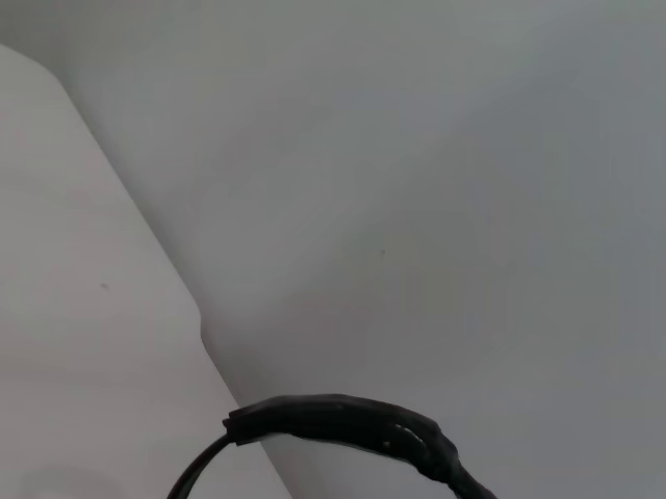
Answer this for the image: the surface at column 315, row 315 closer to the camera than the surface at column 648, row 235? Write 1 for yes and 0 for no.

0

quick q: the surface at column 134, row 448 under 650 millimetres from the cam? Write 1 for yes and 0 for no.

1

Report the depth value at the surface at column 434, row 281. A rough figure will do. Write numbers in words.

four hundred forty-seven millimetres

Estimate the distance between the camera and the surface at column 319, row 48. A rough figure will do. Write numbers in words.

five hundred forty-three millimetres

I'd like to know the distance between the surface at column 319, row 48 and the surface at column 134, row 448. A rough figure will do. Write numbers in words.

three hundred fifty-three millimetres

